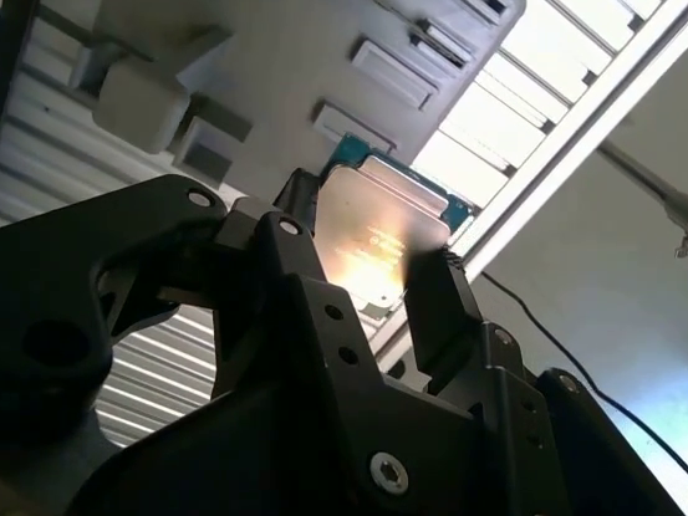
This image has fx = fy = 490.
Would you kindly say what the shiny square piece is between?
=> The tips of the black gripper
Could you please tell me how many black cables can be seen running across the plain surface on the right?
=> There is one black cable.
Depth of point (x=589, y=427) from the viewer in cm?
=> 10 centimeters
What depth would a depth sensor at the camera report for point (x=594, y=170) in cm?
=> 124 centimeters
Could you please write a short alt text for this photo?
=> A black robotic gripper holds a shiny, square, chip-like piece with teal edges over a grey fixture.
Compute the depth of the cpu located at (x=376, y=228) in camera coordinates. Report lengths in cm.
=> 14 centimeters
